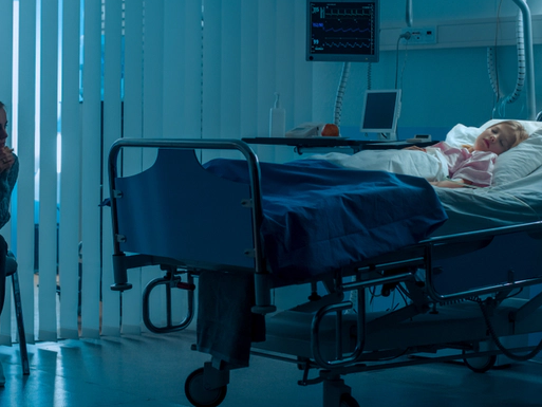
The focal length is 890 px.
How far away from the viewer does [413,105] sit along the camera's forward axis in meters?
4.07

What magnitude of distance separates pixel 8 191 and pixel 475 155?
164cm

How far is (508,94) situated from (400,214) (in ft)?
5.61

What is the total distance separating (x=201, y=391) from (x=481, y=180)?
44.5 inches

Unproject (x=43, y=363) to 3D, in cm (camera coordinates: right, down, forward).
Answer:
(-85, 60, 329)

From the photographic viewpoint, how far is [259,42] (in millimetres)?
4159

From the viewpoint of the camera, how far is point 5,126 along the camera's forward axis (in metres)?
3.16

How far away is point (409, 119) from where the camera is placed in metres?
4.08

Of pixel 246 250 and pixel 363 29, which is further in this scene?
pixel 363 29

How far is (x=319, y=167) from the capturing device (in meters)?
2.53

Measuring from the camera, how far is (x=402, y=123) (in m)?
4.11

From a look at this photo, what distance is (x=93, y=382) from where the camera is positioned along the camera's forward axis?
3.03m

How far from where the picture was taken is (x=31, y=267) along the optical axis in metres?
3.56

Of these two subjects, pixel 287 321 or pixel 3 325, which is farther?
pixel 3 325

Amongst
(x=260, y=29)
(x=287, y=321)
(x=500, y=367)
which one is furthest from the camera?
(x=260, y=29)

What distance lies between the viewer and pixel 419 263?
7.86 ft

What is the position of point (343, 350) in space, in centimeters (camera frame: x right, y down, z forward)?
(20, 41, 247)

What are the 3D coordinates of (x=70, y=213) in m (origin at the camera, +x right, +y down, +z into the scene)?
(-0.84, 0.04, 3.68)

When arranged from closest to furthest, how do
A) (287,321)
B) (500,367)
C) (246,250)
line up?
(246,250), (287,321), (500,367)

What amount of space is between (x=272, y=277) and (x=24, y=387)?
3.95ft

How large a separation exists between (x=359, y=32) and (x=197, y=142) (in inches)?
66.2

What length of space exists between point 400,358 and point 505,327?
2.25 ft

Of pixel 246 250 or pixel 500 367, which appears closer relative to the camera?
pixel 246 250
